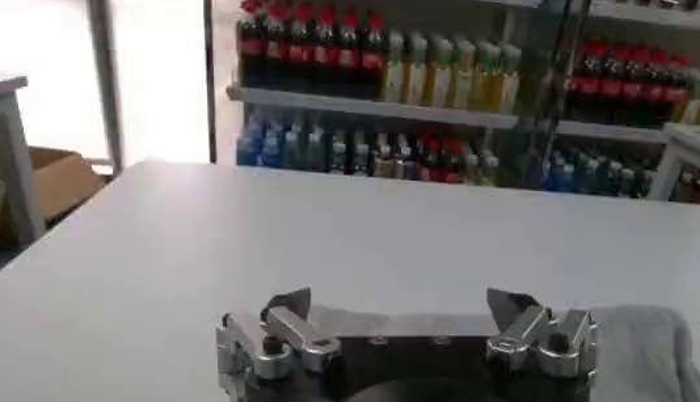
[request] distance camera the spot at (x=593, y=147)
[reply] The depth of the spot at (x=593, y=147) is 153.9 cm.
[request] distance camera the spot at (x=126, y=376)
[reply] The depth of the spot at (x=126, y=376) is 28.2 cm.
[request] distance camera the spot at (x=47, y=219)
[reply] The depth of the spot at (x=47, y=219) is 175.6 cm.
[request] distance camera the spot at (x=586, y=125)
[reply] The depth of the spot at (x=586, y=125) is 131.5 cm.
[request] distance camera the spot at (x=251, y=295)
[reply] The depth of the spot at (x=251, y=295) is 36.0 cm.
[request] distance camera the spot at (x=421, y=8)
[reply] The depth of the spot at (x=421, y=8) is 152.7 cm.
